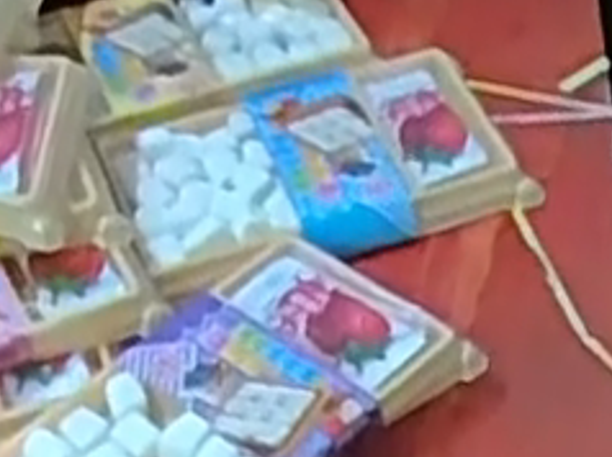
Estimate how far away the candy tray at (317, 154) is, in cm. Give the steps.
Opposite edges: (131, 236), (499, 128)
True size ≈ 12.8 cm
Apparent size = √((499 - 131)² + (236 - 128)²) = 384 px
Focal length ≈ 1590 px
Depth = focal length × true size / apparent size = 1590 × 12.8 / 384 = 53.0 cm
